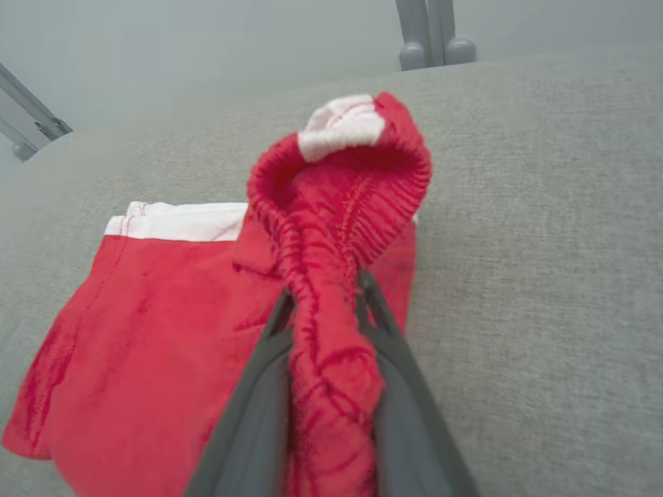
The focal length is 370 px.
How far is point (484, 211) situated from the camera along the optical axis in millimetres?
190

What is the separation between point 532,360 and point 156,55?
0.83m

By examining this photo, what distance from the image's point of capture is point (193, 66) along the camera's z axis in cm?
71.6

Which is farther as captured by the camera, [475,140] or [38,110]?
[38,110]

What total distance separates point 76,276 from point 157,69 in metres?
0.64

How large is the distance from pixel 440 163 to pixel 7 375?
0.32 metres

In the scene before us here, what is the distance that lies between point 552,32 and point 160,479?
61.1 cm

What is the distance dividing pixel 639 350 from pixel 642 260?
0.04m

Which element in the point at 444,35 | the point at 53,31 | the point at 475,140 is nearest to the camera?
the point at 475,140

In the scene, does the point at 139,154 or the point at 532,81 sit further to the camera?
the point at 139,154

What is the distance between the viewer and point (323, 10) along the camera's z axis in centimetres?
55.5

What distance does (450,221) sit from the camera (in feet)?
0.63

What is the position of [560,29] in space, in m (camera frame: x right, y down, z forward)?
(0.289, -0.277, 0.474)

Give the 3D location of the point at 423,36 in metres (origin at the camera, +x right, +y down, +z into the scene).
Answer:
(0.133, -0.307, 0.544)

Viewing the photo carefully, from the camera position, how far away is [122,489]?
15.4 centimetres

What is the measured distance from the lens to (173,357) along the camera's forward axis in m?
0.18

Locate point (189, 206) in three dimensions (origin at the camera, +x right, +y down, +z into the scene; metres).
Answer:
(-0.101, -0.030, 0.260)

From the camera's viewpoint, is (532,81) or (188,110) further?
(188,110)

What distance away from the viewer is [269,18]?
58.9 centimetres

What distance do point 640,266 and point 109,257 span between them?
0.29m

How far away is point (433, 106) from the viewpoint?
0.26 metres

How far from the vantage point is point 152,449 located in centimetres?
15.9

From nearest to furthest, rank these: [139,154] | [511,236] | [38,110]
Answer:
[511,236] < [139,154] < [38,110]
